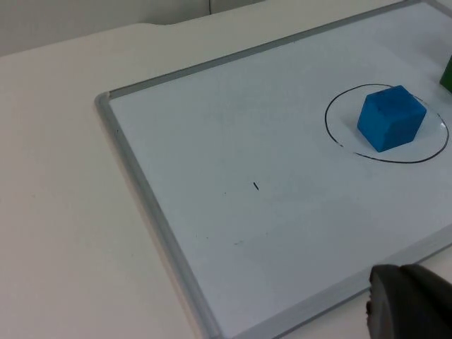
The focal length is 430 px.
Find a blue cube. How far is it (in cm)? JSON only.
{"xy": [391, 116], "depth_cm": 48.0}
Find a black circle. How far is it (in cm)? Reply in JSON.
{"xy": [368, 157], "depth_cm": 51.0}
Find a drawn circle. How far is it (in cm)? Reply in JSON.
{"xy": [342, 112], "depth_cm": 56.2}
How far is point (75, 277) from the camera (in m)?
0.419
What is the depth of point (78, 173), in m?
0.505
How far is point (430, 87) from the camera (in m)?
0.592
